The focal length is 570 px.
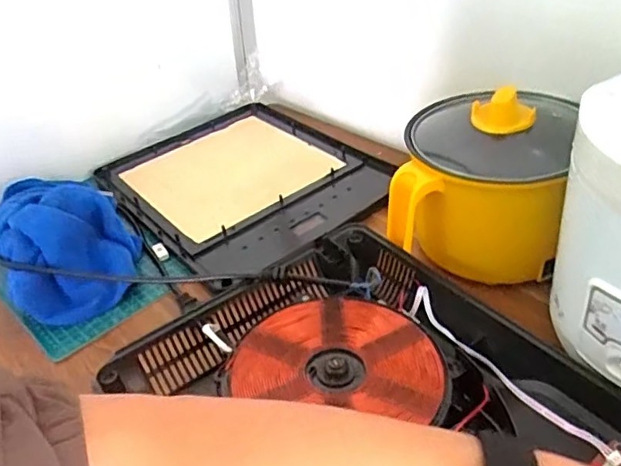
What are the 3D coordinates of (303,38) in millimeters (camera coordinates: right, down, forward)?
(-11, -321, 936)

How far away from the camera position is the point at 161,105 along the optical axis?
0.787m

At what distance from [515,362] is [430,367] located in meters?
0.068

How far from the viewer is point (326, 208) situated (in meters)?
0.663

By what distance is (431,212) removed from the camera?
52.4 cm

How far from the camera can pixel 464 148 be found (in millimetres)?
577

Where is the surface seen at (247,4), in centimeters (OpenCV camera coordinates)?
(-8.8, -32.1, 79.6)

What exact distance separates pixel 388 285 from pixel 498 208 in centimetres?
11.5

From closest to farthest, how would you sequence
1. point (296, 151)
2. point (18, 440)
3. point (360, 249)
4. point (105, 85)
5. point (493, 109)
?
point (18, 440) < point (493, 109) < point (360, 249) < point (105, 85) < point (296, 151)

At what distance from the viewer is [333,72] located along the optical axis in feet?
3.270

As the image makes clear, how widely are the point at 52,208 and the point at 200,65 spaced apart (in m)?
0.300

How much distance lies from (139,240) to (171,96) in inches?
9.48

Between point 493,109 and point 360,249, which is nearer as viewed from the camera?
point 493,109

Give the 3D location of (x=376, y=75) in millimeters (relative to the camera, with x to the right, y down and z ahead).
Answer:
(118, -282, 1018)

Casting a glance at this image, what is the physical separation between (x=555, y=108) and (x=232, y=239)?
35.6cm

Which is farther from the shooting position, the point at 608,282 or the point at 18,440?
the point at 608,282

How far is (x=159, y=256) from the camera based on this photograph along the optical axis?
63.5 cm

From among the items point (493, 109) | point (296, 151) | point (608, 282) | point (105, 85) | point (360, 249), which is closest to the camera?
point (608, 282)

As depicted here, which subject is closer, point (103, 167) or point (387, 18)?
point (103, 167)

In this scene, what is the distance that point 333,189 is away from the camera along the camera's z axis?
68.9cm

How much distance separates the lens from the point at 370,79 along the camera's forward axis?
1.022 metres

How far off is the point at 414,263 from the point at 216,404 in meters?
0.289

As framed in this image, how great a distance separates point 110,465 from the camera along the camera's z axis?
21.7 cm
